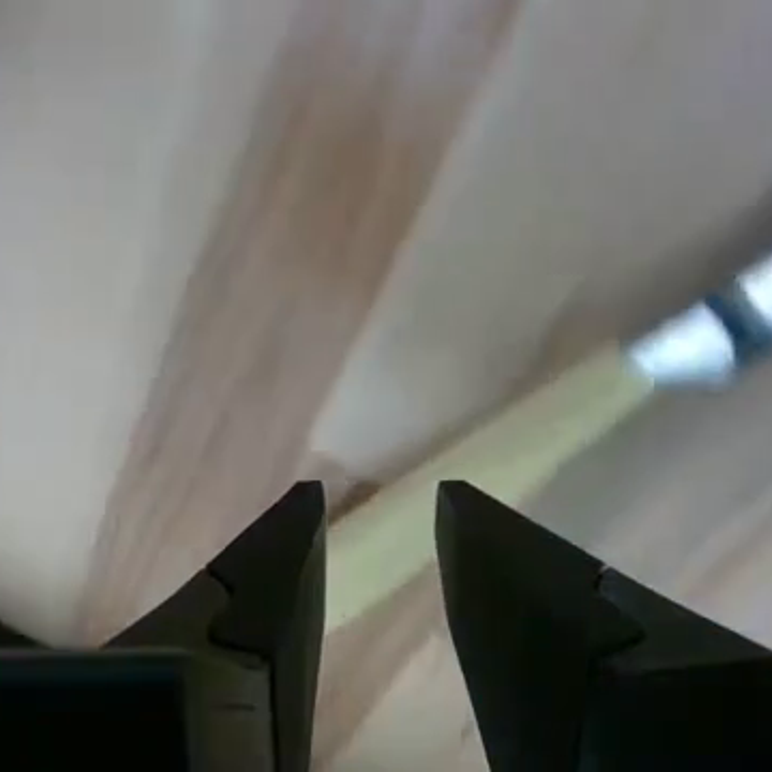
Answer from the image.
How much reach is still needed along the approach axis to get level with the knife handle near (485,466), in m? Answer: 0.023 meters
Which way must you shift to be aligned with the knife handle near (485,466): left or right? Answer: right
